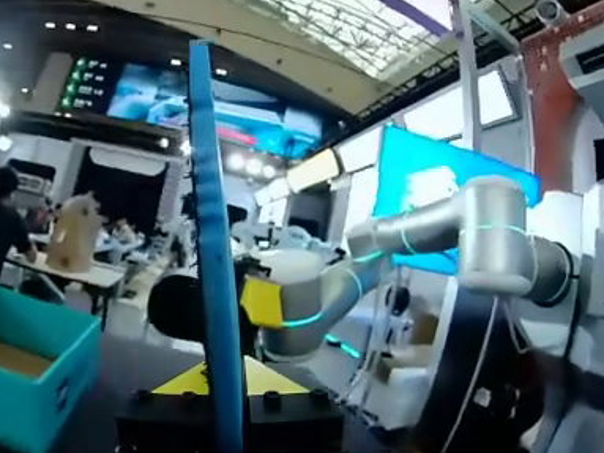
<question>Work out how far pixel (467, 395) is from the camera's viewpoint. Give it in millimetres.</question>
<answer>about 1572 mm</answer>
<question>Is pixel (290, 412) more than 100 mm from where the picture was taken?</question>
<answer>no</answer>
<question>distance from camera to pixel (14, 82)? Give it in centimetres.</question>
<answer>about 445 cm</answer>
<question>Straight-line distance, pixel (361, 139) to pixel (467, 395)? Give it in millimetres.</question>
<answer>about 4489 mm</answer>
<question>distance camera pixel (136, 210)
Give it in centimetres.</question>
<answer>about 597 cm</answer>
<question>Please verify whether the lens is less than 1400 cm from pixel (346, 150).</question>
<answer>yes</answer>
